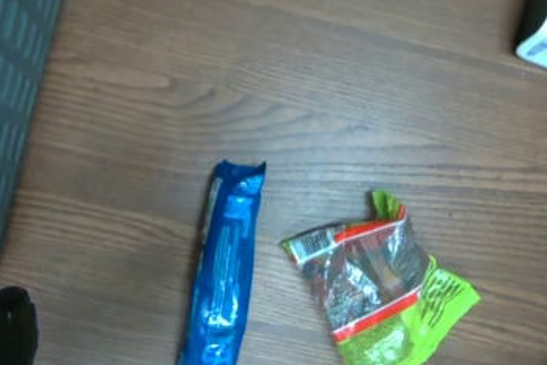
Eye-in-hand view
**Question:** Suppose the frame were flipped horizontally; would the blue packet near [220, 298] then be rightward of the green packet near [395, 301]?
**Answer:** yes

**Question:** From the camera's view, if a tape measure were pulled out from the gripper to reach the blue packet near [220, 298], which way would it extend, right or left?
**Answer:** left

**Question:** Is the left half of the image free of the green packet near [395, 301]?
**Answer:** yes

